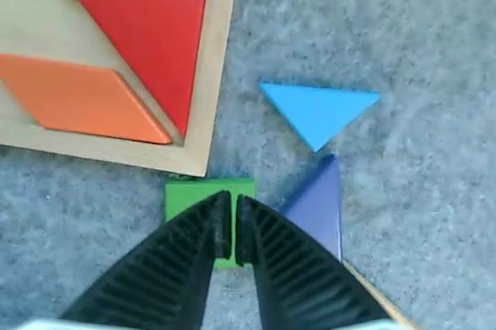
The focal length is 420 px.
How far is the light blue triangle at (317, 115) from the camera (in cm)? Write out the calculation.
Actual span ≈ 2.5 cm
Opposite edges: (314, 151), (320, 87)
Span in the image = √((320 − 314)² + (151 − 87)²) = 64 px
Depth = focal length × actual span / span in the image = 420 × 2.5 / 64 = 16.4 cm
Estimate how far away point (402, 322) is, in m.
0.179
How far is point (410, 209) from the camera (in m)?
0.176
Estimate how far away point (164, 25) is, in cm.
15.2
